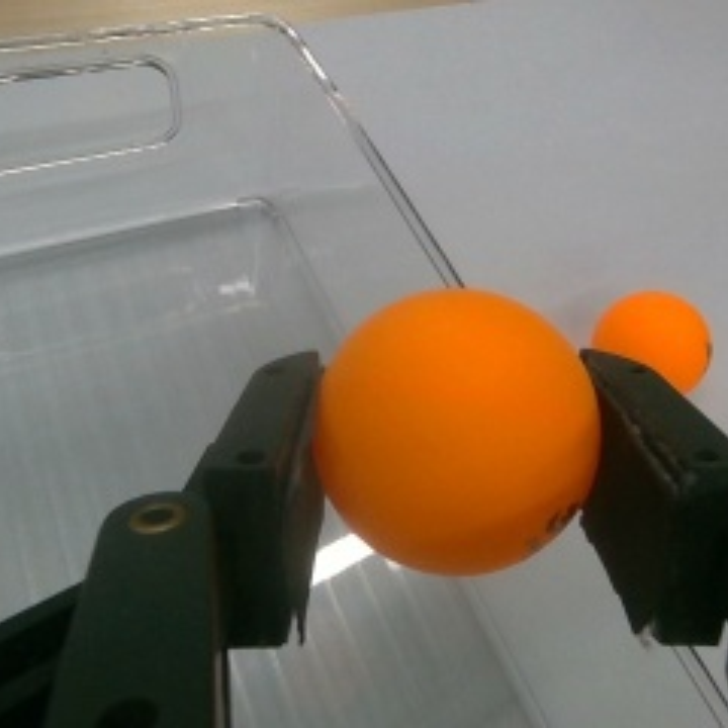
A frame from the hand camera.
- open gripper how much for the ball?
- 33 millimetres
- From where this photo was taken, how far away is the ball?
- 69 millimetres
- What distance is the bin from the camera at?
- 233 millimetres
